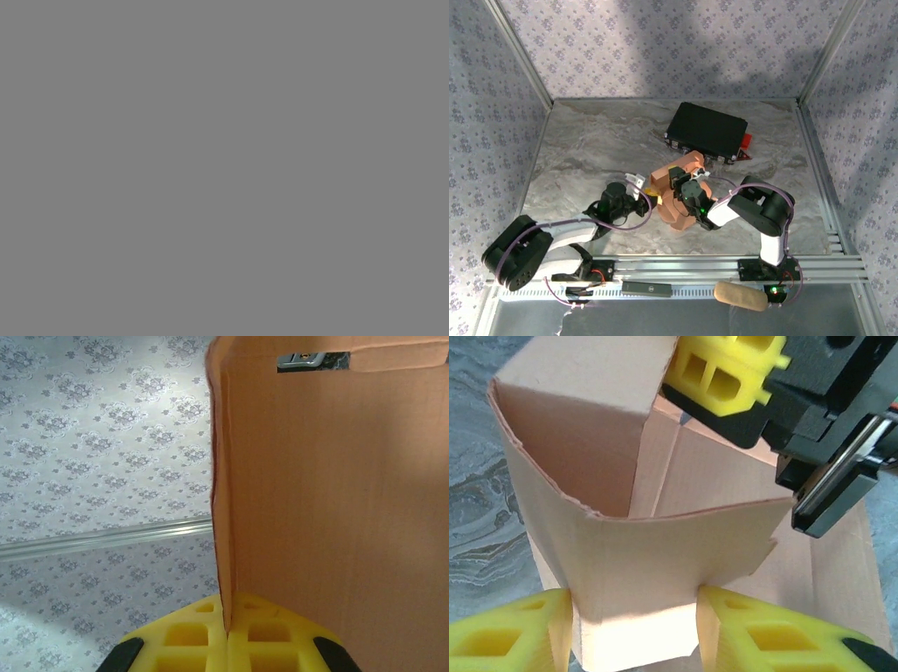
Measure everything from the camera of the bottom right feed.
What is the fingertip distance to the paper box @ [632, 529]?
36 millimeters

